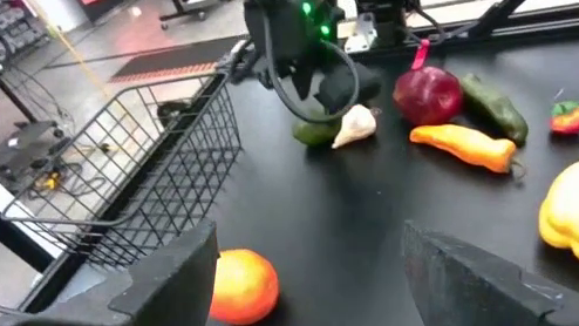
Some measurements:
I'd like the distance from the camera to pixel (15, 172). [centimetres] 263.5
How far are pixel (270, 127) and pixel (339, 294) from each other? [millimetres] 328
